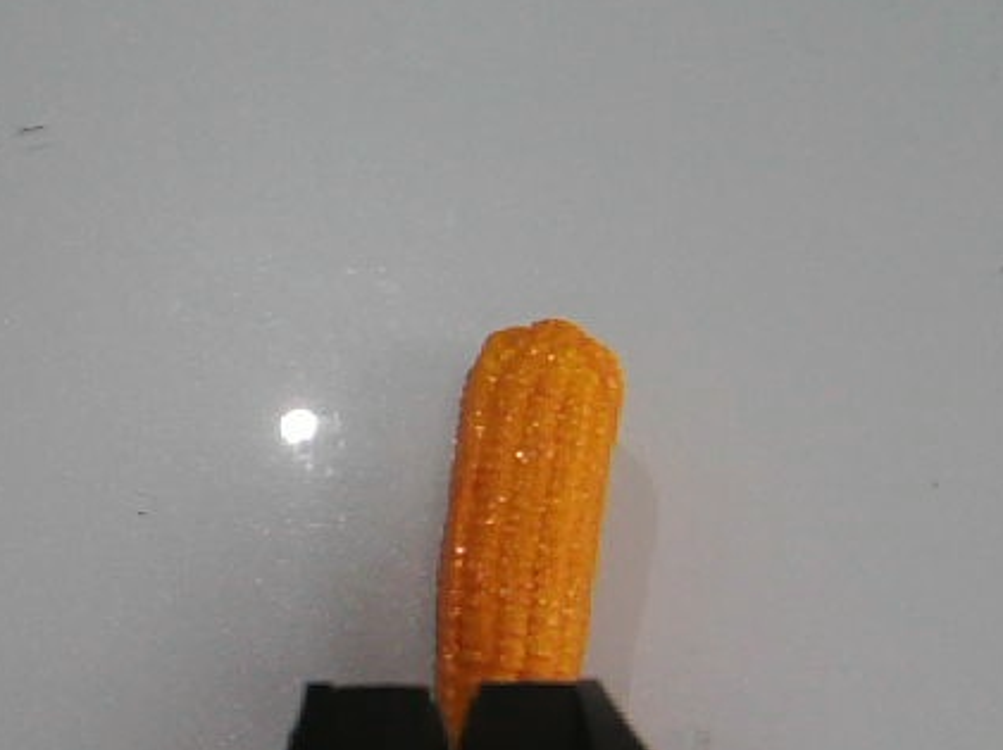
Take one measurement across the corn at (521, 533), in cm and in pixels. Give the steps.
Physical size ≈ 4.0 cm
Edge pixels: (448, 523), (597, 545)
Size in the image = √((597 − 448)² + (545 − 523)²) = 151 px
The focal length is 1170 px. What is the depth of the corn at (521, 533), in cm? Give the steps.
Distance from the camera = focal length × physical size / size in the image = 1170 × 4.0 / 151 = 31.0 cm
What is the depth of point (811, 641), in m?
0.329
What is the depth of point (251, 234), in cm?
41.7
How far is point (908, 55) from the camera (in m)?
0.432
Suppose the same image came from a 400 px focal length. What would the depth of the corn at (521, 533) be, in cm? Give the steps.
Distance from the camera = focal length × physical size / size in the image = 400 × 4.0 / 151 = 10.6 cm
